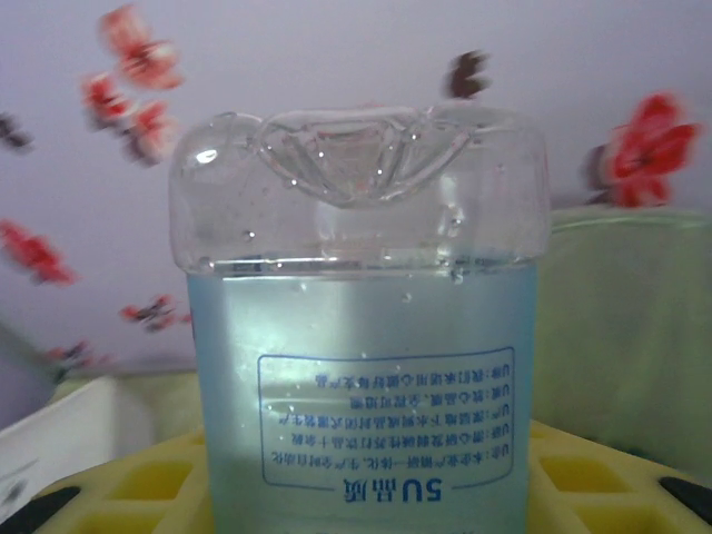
Prompt: Depth order question: does the pale blue label at (356, 335) come after the spot at pixel (622, 356) going away from the camera?
Response: Nope

Prompt: Depth order question: does the spot at pixel (374, 289) come after the spot at pixel (304, 21) going away from the camera?
Response: Nope

Prompt: Depth order question: does the spot at pixel (297, 23) come after the spot at pixel (62, 484) going away from the camera?
Response: Yep

Prompt: Depth order question: does the spot at pixel (138, 270) come after the spot at pixel (214, 468) going away from the camera?
Response: Yep

Prompt: distance the spot at pixel (304, 21) and the pale blue label at (356, 335)
Response: 13.7 inches

